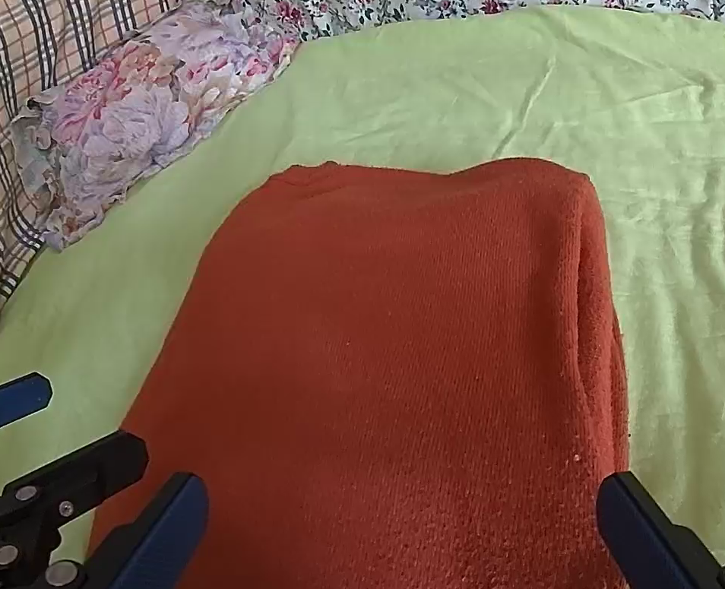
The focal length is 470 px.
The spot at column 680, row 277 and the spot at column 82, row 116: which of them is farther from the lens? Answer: spot at column 82, row 116
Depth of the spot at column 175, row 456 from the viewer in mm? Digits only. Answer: 188
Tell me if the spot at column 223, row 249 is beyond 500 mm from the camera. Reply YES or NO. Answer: NO
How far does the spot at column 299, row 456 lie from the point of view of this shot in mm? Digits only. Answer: 164
